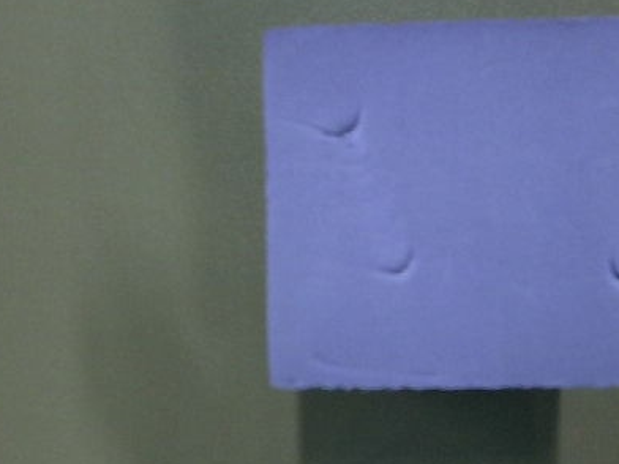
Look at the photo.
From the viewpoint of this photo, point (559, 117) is 116 mm away.
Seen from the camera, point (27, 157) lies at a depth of 191 mm.
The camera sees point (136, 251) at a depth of 186 mm.
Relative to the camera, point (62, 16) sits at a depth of 190 mm.
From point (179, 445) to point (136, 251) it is 50 mm.
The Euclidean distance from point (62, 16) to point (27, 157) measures 37 mm.
